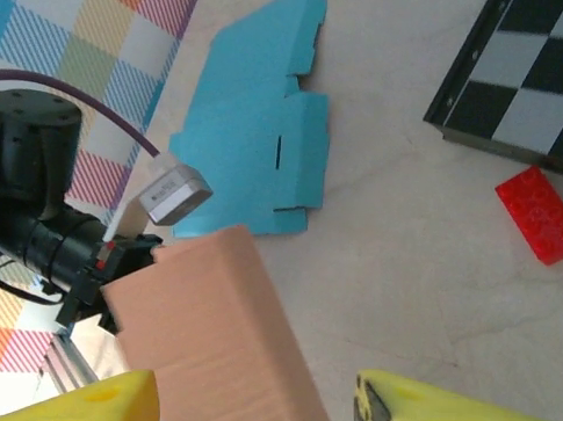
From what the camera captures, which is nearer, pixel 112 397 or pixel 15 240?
pixel 112 397

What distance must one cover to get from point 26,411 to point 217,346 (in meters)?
0.074

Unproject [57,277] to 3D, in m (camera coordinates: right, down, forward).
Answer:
(-0.160, 0.048, 0.312)

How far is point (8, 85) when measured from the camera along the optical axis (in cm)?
68.4

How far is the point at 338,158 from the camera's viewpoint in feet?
1.593

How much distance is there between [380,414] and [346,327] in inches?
14.06

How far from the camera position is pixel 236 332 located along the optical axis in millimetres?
140

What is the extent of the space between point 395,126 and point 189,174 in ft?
0.747

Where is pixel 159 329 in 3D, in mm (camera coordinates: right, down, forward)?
(-39, 38, 142)

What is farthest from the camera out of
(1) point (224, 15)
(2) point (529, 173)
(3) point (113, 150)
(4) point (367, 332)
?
(3) point (113, 150)

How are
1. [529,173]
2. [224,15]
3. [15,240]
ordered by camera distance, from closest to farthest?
[15,240] < [529,173] < [224,15]

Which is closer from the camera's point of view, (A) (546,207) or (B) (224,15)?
(A) (546,207)

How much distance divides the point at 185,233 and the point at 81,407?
0.538 metres

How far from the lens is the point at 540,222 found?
323mm

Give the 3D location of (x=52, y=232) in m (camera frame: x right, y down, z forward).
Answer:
(-0.163, 0.016, 0.313)

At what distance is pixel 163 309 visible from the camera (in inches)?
5.63

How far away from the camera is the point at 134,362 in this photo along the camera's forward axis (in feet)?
0.464

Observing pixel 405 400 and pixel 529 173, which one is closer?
pixel 405 400

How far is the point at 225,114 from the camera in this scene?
59.1cm

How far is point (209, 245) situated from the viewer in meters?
0.143

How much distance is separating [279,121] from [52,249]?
0.291m

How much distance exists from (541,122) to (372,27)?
0.242 m

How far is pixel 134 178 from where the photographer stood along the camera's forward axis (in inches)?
31.07
